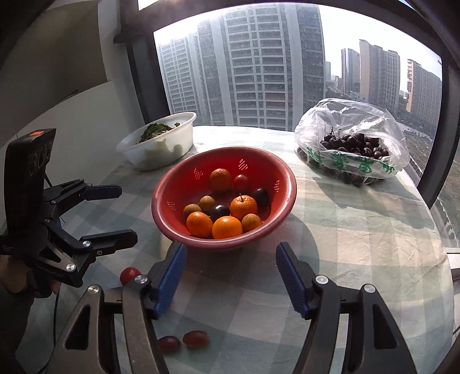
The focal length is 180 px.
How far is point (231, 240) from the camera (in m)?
0.168
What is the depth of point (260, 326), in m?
0.143
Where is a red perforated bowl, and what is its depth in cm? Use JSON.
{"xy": [186, 183], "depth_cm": 29.0}
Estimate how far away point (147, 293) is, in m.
0.068
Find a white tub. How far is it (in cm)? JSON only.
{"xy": [160, 151], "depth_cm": 36.4}
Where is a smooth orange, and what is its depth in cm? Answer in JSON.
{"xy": [227, 226], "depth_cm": 20.8}
